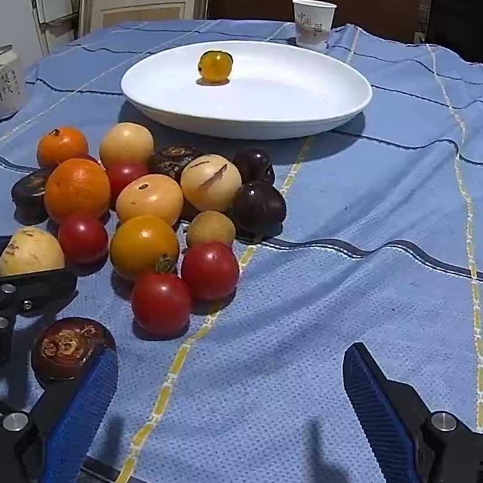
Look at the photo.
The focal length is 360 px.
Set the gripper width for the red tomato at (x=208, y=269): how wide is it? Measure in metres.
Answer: 0.029 m
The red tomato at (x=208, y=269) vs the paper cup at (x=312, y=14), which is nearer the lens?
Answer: The red tomato
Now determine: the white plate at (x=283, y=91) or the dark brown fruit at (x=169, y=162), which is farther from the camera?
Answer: The white plate
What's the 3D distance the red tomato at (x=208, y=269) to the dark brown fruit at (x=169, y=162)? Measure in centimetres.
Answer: 10.5 cm
